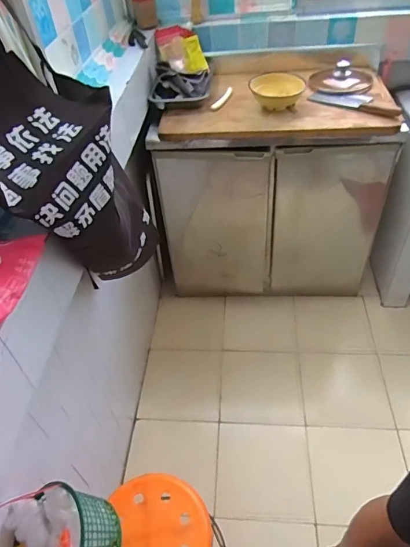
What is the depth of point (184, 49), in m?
1.464
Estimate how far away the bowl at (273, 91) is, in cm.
134.3
